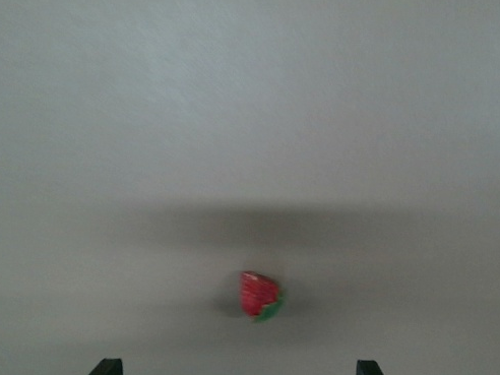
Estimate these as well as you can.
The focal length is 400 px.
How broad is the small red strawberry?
30 mm.
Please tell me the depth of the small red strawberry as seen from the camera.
278 mm.
